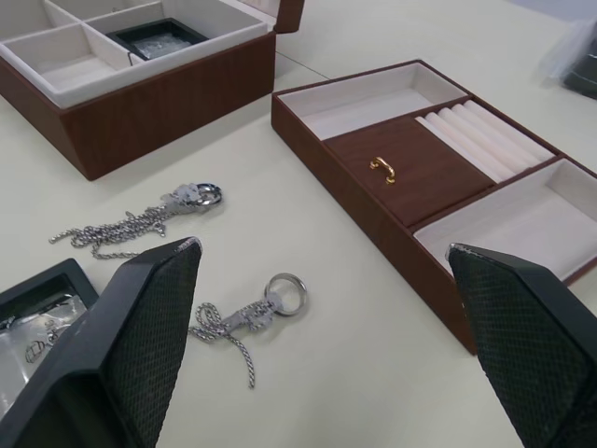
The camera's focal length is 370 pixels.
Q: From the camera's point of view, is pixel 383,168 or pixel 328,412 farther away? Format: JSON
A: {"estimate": "pixel 383,168"}
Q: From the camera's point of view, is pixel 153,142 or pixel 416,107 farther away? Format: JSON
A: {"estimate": "pixel 416,107"}
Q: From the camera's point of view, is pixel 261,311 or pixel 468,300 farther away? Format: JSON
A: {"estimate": "pixel 261,311"}
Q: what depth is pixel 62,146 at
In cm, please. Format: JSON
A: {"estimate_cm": 22.7}
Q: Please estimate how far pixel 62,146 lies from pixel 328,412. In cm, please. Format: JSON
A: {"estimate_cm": 21.9}
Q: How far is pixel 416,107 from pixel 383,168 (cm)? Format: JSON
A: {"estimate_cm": 12.8}
